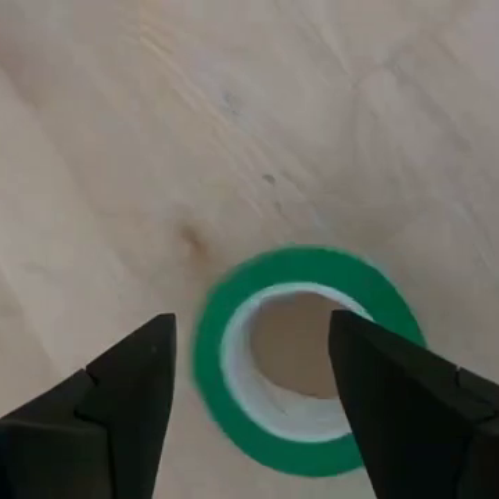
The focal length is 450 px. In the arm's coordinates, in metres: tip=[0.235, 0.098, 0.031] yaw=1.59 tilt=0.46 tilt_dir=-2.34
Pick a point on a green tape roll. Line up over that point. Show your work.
Green tape roll: at (307, 362)
Spot straight below the gripper: (278, 305)
Error right in the image ≈ 0.009 m
Error up in the image ≈ -0.018 m
Image right, in the arm's axes = (cos(yaw), sin(yaw)) = (cos(1.59), sin(1.59)) = (-0.019, 1.000)
Image up, in the arm's axes = (-sin(yaw), cos(yaw)) = (-1.000, -0.019)
Move = error right * image right + error up * image up = 0.009 * (-0.019, 1.000) + (-0.018) * (-1.000, -0.019) = (0.018, 0.009) m
New position = tip + move = (0.235, 0.098) + (0.018, 0.009) = (0.253, 0.107) m
Length of the move = sqrt(0.018^2 + 0.009^2) = 0.02012 m
Lined up already (within 0.02 m)? 0.02012 >= 0.02, so no
